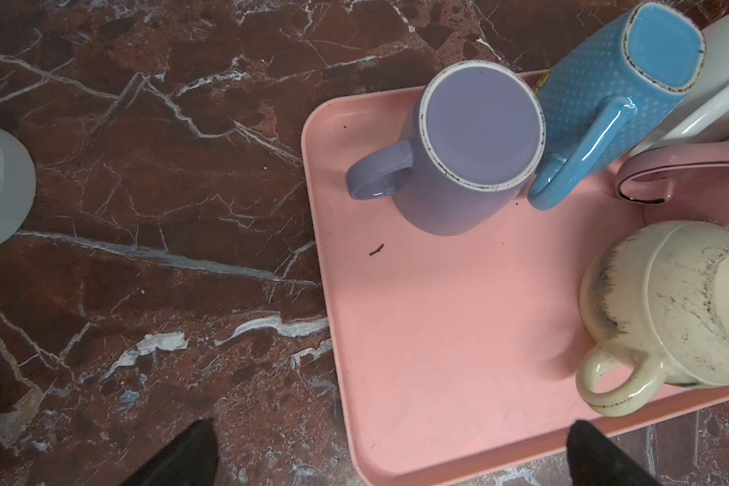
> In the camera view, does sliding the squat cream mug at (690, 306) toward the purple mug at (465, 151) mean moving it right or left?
left
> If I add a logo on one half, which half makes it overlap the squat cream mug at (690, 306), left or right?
right
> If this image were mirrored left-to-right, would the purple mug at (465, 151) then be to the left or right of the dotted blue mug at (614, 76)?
right
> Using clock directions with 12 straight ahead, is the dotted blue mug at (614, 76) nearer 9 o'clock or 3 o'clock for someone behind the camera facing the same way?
3 o'clock
